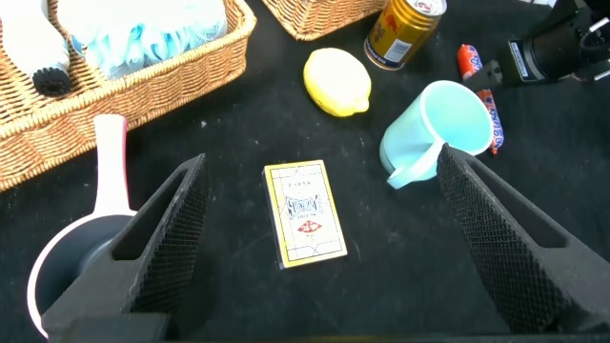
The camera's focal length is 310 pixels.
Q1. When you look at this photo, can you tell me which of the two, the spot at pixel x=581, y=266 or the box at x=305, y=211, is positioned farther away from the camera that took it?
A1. The box at x=305, y=211

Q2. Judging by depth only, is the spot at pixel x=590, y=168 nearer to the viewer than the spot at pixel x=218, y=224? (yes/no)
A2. No

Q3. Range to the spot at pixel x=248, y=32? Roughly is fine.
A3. ~30 centimeters

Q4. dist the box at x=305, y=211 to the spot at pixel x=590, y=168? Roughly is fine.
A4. ~45 centimeters

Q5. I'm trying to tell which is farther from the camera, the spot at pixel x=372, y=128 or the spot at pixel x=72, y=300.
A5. The spot at pixel x=372, y=128

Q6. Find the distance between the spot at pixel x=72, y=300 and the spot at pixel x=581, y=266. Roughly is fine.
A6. ~11 centimeters

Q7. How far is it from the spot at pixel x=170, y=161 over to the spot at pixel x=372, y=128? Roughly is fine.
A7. ~23 centimeters

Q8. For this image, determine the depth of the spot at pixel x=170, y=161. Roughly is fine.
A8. ~29 centimeters

